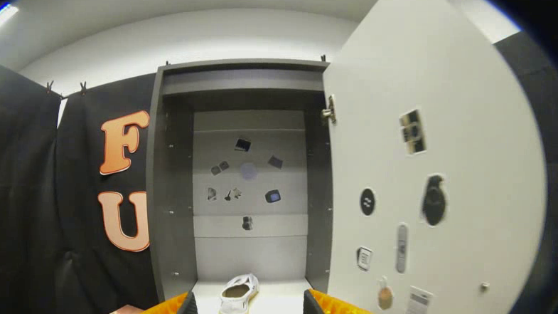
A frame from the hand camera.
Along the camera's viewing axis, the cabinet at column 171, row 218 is 45.3 cm out.
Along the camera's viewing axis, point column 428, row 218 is 17.1 cm out.
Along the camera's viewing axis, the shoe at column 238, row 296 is 41.8 cm out.
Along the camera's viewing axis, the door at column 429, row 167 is 17.8 cm out.
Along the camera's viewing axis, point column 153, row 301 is 72.0 cm out.
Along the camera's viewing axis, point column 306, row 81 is 47.8 cm out.
